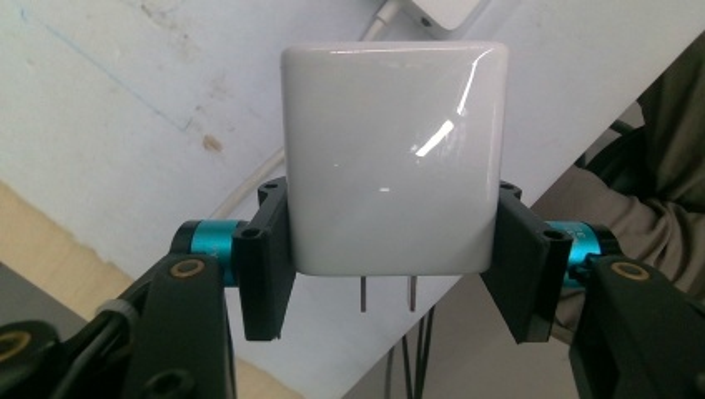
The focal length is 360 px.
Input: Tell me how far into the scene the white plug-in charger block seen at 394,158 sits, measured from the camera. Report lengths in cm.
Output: 8.6 cm or so.
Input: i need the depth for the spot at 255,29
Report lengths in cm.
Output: It's about 26.5 cm away.
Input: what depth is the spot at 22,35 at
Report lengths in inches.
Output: About 10.9 in.
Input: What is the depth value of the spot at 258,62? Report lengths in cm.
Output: Close to 27.0 cm.
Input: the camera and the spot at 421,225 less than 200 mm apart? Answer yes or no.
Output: Yes
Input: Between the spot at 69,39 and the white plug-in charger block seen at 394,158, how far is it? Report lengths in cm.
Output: ~31.6 cm
